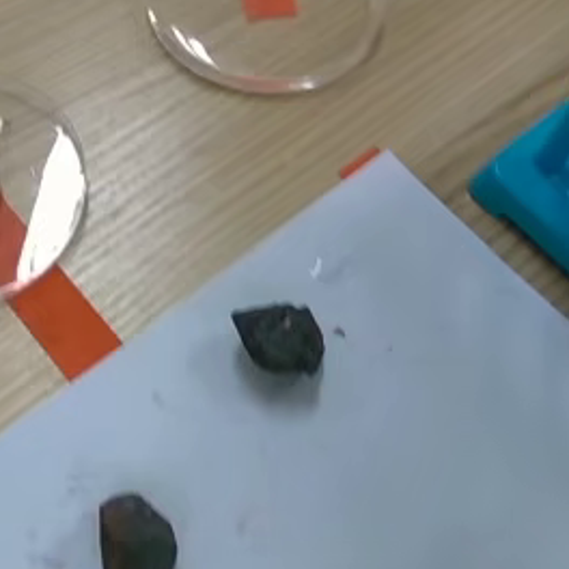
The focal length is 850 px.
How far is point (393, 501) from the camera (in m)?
0.238
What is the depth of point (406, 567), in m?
0.229
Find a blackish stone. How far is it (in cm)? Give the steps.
Position in the image: (134, 531)
Endpoints: (102, 551), (175, 551)
Size in the image = 175 - 102 = 73 px
Actual size: about 1.9 cm
Distance = focal length * actual size / size in the image = 850 * 1.9 / 73 = 22.1 cm
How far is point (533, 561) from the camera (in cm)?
23.2
